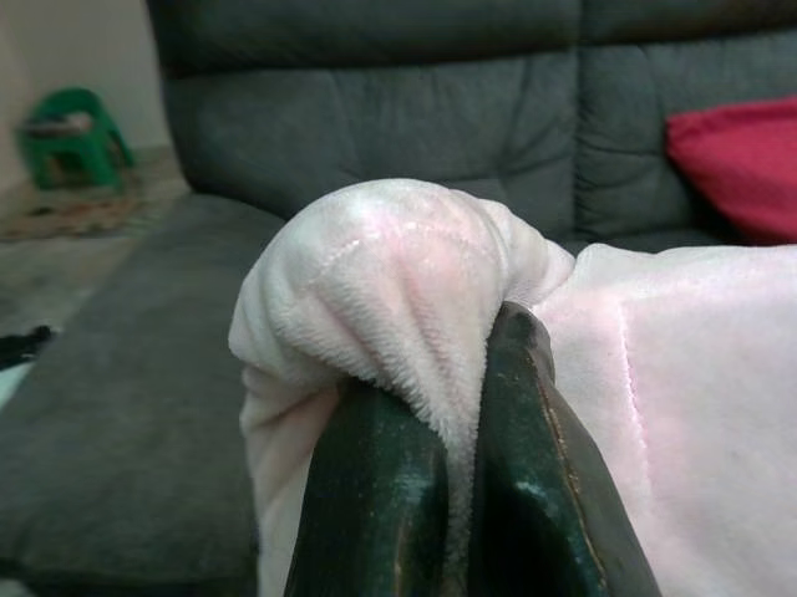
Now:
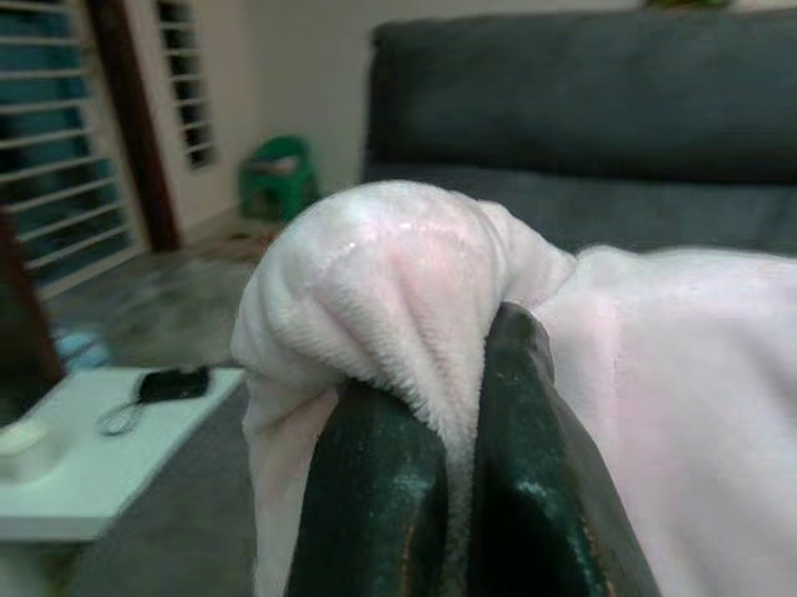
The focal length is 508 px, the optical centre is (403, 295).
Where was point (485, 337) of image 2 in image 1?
on the gripper
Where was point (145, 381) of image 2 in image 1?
out of view
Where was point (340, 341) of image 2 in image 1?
moved
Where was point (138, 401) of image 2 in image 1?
out of view
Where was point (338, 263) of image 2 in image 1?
moved
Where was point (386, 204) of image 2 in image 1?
on the gripper
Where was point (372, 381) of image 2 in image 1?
on the gripper
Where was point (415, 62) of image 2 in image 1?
out of view
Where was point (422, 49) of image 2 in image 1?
out of view
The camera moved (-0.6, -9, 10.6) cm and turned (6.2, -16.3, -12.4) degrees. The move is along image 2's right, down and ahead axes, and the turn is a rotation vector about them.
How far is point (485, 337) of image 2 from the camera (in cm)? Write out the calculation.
Match in image 1: it moves with the camera, so can't triangulate
Depth by eye ≈ 7.3 cm
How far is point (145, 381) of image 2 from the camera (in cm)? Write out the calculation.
Match in image 1: out of view, so can't triangulate
Depth by eye ≈ 91.9 cm
